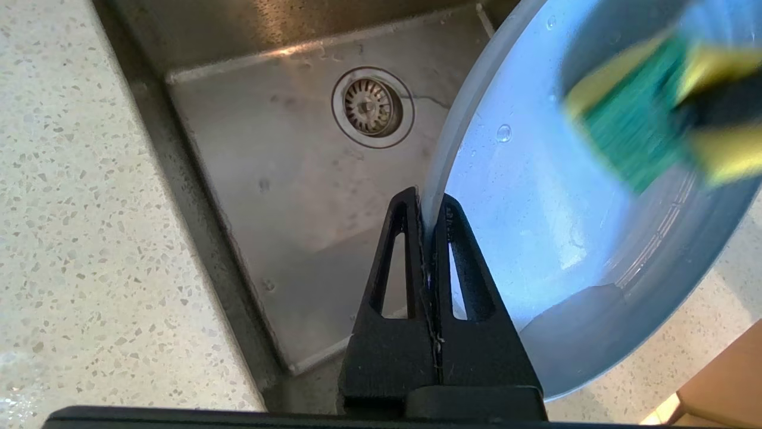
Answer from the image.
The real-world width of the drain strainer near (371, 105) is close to 11.7 centimetres.
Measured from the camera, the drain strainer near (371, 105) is 54.1 centimetres away.
